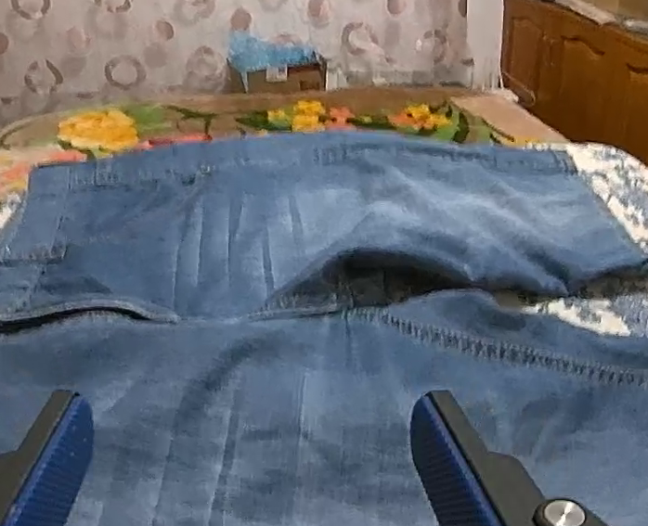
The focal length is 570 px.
[request] From the camera, how far is the spot at pixel (535, 327)?
(A) 0.2 feet
(B) 1.0 feet
(C) 0.6 feet
(D) 0.3 feet
[reply] (B) 1.0 feet
[request] From the camera, how far is the spot at pixel (517, 160)?
(A) 2.5 feet
(B) 1.8 feet
[reply] (B) 1.8 feet
[request] From the camera, how far is the spot at pixel (543, 25)?
(A) 6.4 feet
(B) 3.8 feet
(C) 18.5 feet
(D) 10.9 feet
[reply] (A) 6.4 feet
[request] From the camera, how far is the spot at pixel (418, 111)?
(A) 9.8 feet
(B) 19.8 feet
(C) 4.8 feet
(D) 40.1 feet
[reply] (C) 4.8 feet
[request] From the camera, how far is the spot at pixel (375, 41)?
(A) 7.0 feet
(B) 4.8 feet
[reply] (A) 7.0 feet
[request] From the camera, how far is the spot at pixel (422, 416)?
(A) 0.1 feet
(B) 0.2 feet
(C) 0.4 feet
(D) 0.6 feet
[reply] (C) 0.4 feet
[request] Camera-to-spot at pixel (573, 1) range?
(A) 10.8 feet
(B) 3.1 feet
(C) 1.7 feet
(D) 5.8 feet
[reply] (D) 5.8 feet
